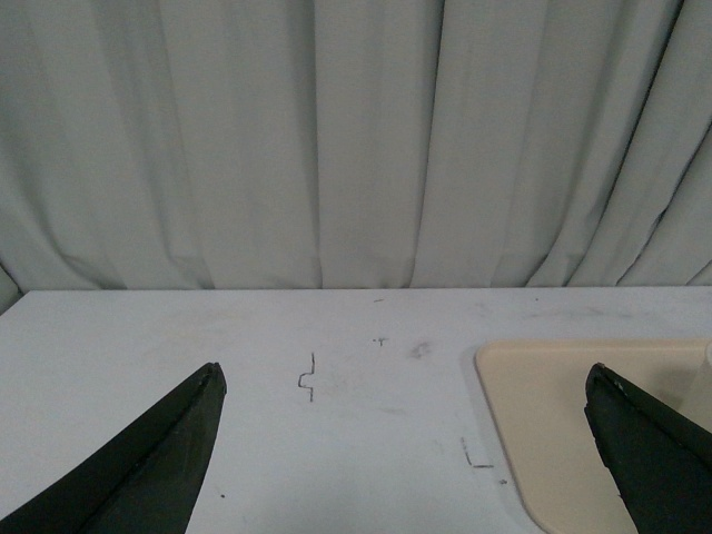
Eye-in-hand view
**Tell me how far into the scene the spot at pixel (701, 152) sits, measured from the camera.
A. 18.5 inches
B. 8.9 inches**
A

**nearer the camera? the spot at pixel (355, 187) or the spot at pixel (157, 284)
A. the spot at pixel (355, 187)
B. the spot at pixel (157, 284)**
A

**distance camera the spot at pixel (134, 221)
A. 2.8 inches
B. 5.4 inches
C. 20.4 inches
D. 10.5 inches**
C

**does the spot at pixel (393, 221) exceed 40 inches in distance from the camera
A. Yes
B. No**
B

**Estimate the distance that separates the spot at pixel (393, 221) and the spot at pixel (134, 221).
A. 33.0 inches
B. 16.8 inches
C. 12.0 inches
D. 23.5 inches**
C

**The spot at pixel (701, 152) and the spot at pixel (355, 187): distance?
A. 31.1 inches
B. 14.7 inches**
B

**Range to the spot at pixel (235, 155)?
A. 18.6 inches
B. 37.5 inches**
A

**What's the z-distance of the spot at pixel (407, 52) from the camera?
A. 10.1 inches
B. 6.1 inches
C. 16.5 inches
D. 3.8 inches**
C

